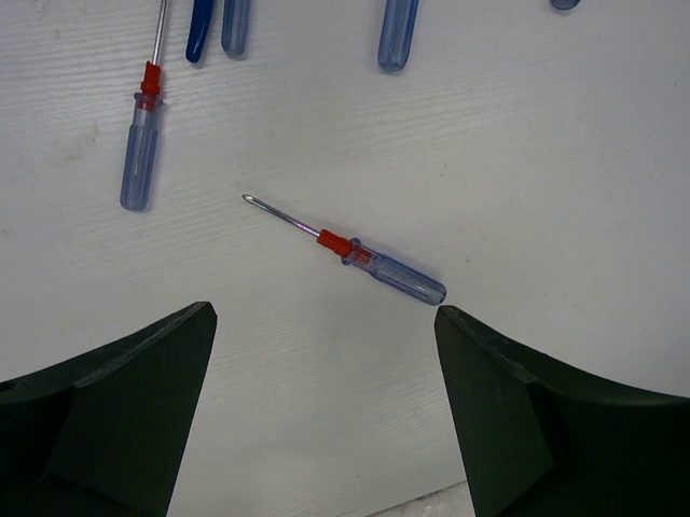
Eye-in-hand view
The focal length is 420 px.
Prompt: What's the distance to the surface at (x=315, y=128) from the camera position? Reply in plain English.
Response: The surface at (x=315, y=128) is at a depth of 27.5cm.

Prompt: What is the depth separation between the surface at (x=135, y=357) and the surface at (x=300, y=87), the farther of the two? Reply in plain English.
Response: The distance from the camera to the surface at (x=300, y=87) exceeds that to the surface at (x=135, y=357) by 17.4cm.

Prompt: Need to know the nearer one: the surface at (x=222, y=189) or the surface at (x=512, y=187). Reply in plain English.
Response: Between the surface at (x=222, y=189) and the surface at (x=512, y=187), the one more in the foreground is the surface at (x=222, y=189).

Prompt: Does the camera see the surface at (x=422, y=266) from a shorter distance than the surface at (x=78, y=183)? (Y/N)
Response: N

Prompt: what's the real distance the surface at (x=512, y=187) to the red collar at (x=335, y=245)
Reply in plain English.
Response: The actual distance between the surface at (x=512, y=187) and the red collar at (x=335, y=245) is close to 14.2cm.

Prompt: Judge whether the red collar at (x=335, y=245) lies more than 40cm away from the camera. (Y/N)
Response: N

